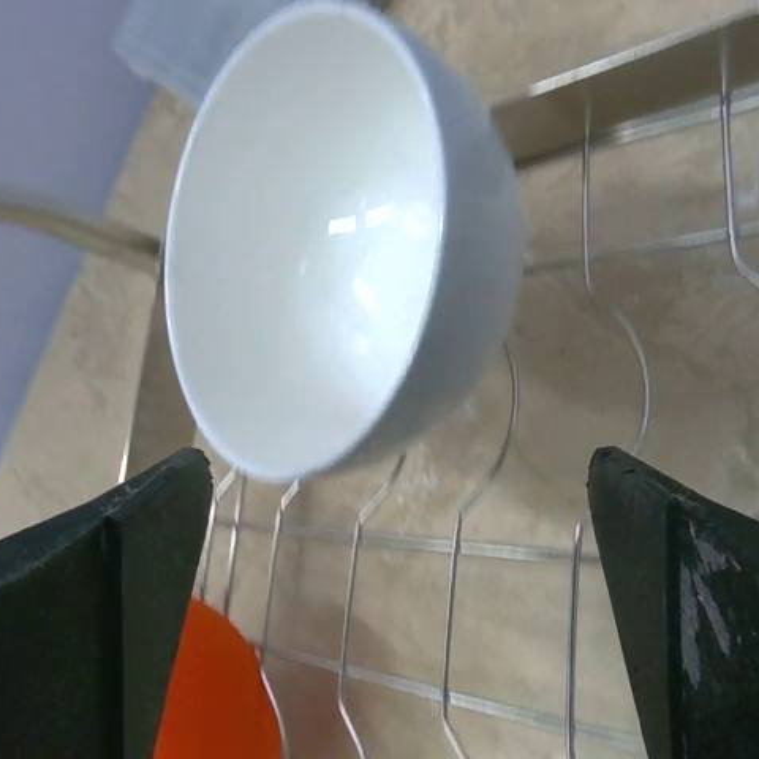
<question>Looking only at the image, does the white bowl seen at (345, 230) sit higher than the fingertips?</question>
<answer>Yes.</answer>
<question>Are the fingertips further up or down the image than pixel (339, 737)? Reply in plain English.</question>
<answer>The fingertips are further up in the image.</answer>
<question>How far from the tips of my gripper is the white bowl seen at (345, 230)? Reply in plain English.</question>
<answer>The straight-line distance between the gripper tips and the white bowl seen at (345, 230) is 83 mm.</answer>
